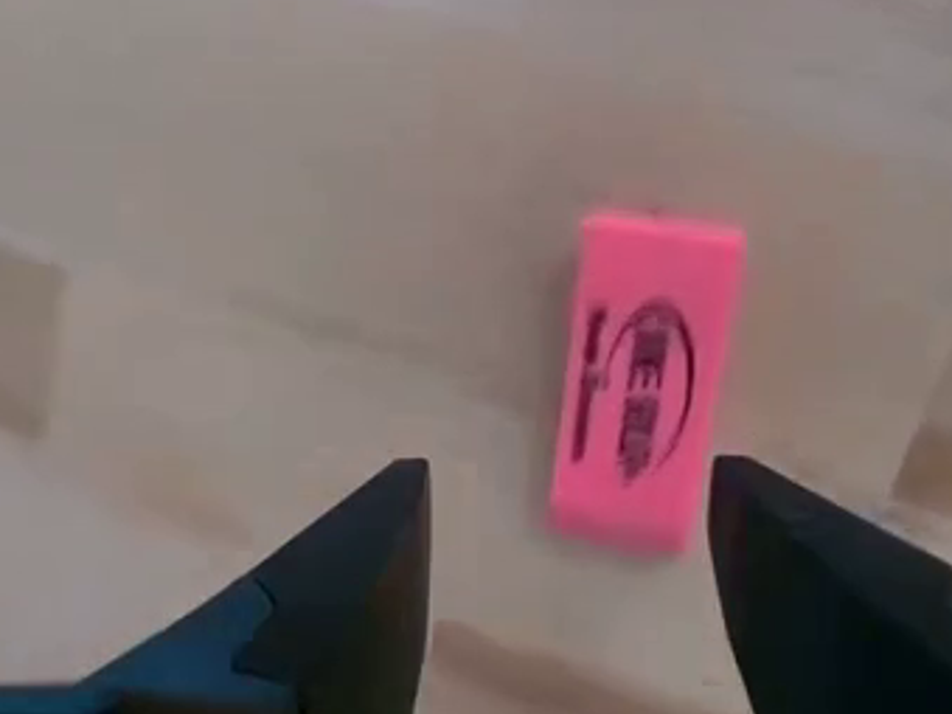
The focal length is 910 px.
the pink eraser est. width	2.1cm
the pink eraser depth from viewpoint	12.3cm
